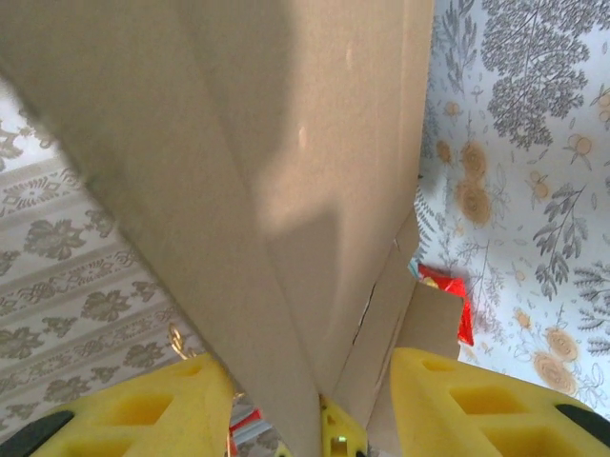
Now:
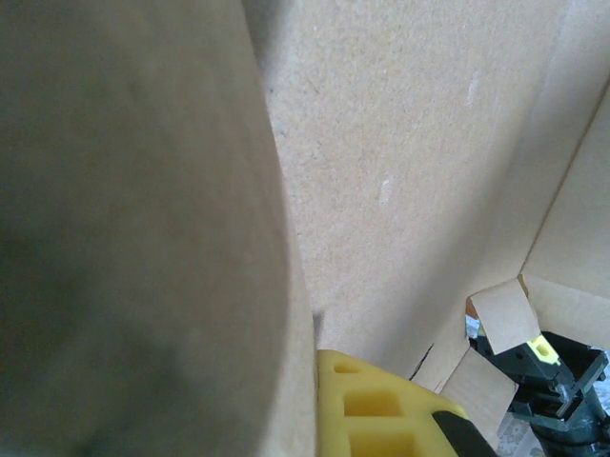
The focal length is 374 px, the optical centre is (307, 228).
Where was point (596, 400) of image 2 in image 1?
out of view
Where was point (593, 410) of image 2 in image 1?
out of view
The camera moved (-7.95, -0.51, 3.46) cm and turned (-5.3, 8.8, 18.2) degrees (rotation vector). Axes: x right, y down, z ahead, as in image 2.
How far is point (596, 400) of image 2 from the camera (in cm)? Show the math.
Same point in image 1: out of view, so can't triangulate
Estimated depth ≈ 29.0 cm
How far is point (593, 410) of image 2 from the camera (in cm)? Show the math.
Same point in image 1: out of view, so can't triangulate
Estimated depth ≈ 29.1 cm
